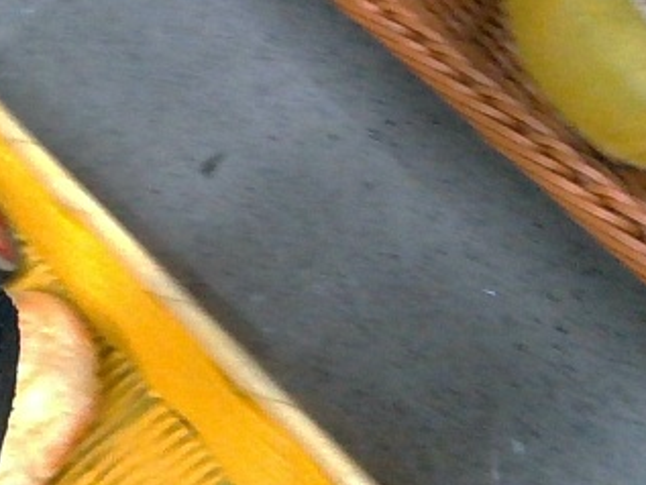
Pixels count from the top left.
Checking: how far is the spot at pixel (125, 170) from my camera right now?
about 340 mm
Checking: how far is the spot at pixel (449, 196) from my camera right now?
about 319 mm
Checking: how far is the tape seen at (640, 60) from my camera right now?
about 204 mm
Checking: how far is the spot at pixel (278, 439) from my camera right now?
about 243 mm
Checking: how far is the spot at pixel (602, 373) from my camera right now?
about 296 mm
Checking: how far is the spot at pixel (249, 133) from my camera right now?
about 336 mm
